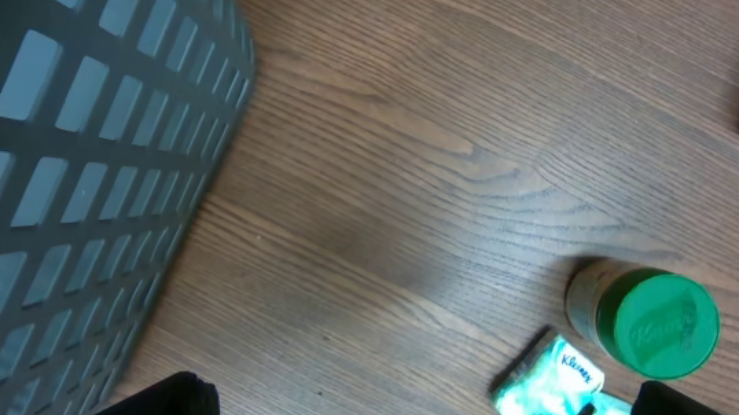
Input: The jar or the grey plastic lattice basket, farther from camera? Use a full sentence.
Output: Out of the jar and the grey plastic lattice basket, the one further from the camera is the jar.
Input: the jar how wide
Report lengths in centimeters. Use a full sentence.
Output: The width across the jar works out to 6.1 cm.
